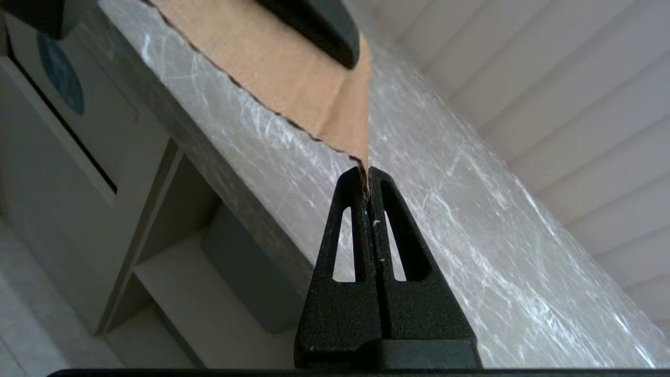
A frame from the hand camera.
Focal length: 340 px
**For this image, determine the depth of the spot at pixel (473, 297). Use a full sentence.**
The distance from the camera to the spot at pixel (473, 297) is 32.9 centimetres.

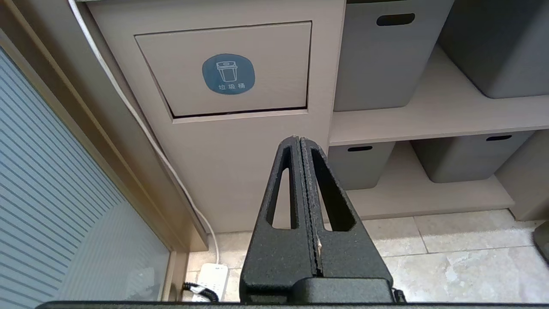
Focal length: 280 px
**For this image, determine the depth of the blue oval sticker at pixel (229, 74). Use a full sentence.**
The distance from the camera to the blue oval sticker at pixel (229, 74) is 53.7 centimetres.

